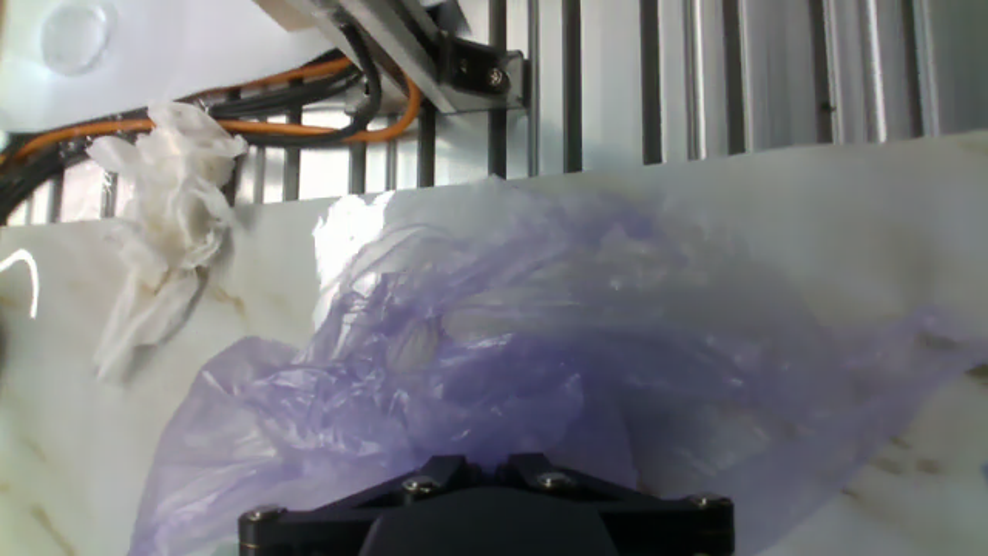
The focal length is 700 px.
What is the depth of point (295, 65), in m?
0.386
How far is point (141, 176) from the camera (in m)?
0.382
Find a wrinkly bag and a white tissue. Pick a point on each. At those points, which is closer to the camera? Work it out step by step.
Wrinkly bag: pixel (592, 337), depth ~ 30.5 cm
White tissue: pixel (176, 218), depth ~ 37.7 cm
Comparison: 30.5 < 37.7
Answer: wrinkly bag
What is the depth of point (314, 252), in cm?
37.9
